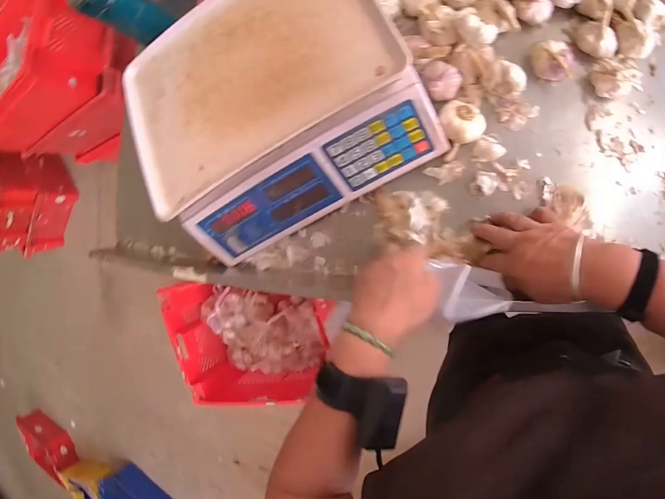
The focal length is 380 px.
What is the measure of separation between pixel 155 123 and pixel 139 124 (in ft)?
0.096

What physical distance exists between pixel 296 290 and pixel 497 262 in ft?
0.857

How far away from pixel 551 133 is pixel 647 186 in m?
0.158

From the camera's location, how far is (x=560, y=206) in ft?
1.288

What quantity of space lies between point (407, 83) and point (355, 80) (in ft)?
0.189

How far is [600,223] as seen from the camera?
0.395 metres

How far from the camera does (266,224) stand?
47.3cm

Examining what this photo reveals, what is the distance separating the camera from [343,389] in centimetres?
32.3

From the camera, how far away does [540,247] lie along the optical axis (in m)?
0.338

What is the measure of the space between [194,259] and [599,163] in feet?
1.958

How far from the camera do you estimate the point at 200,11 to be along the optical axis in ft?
1.274

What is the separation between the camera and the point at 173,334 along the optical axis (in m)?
1.215

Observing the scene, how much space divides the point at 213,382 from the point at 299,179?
3.489 feet

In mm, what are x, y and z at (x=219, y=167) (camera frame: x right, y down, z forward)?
(-126, -85, 398)

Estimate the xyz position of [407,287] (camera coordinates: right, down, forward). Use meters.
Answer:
(0.069, 0.036, 0.350)

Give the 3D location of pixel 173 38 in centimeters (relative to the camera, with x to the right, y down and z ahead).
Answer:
(-21.9, -25.1, 40.0)

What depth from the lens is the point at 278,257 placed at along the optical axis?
51.1 cm

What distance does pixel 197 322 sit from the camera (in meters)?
1.302
